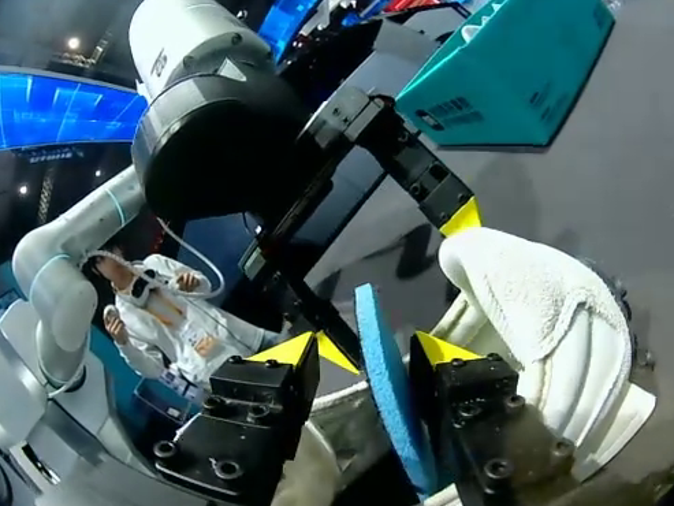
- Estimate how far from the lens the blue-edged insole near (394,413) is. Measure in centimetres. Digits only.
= 7.8
